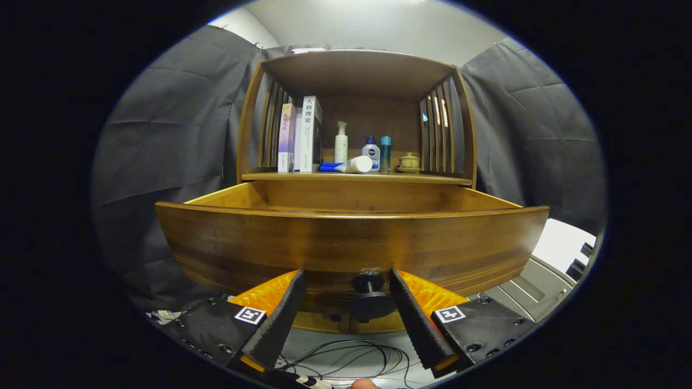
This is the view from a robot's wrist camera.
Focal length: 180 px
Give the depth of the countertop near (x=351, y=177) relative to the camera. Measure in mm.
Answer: about 347 millimeters
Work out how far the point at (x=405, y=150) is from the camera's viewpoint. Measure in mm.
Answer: about 669 millimeters
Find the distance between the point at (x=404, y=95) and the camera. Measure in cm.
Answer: about 56.8 centimeters
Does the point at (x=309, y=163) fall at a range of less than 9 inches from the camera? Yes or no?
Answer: no
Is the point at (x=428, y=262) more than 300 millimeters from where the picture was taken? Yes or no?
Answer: no
